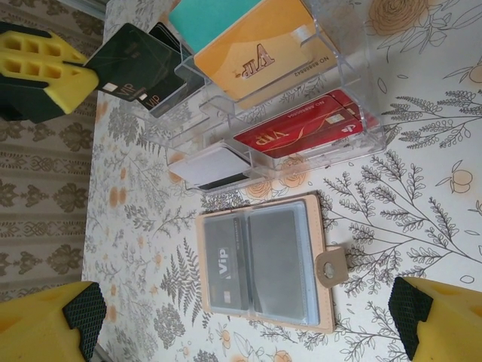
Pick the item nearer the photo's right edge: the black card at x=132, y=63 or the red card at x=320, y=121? The red card.
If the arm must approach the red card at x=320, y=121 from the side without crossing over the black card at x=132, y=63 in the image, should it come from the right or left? Right.
